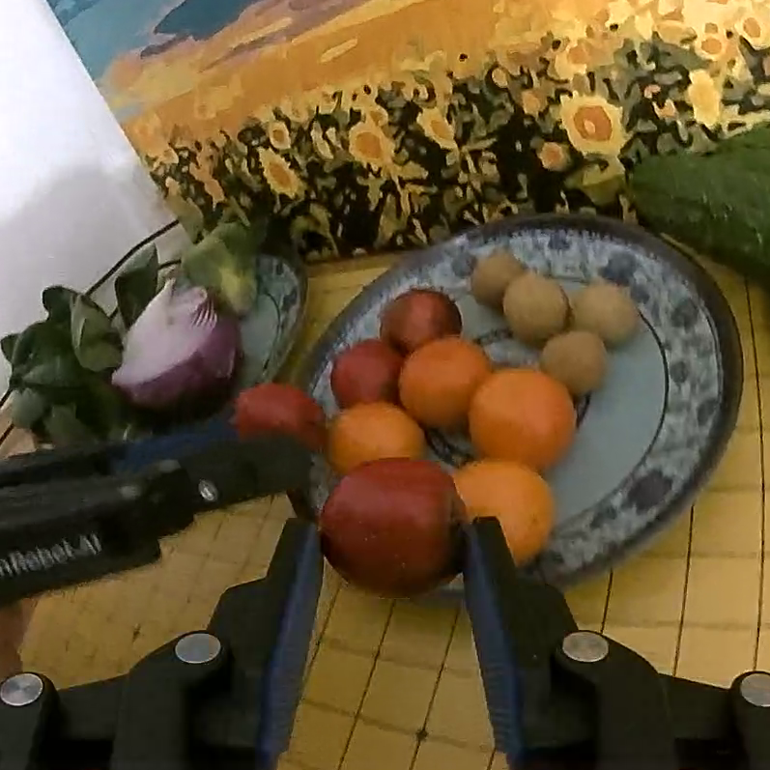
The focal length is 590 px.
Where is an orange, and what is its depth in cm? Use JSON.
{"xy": [440, 376], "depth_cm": 20.2}
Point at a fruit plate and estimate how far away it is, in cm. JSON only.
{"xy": [660, 419], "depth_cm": 18.3}
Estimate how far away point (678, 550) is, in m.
0.16
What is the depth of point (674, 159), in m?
0.19
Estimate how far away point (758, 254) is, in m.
0.16
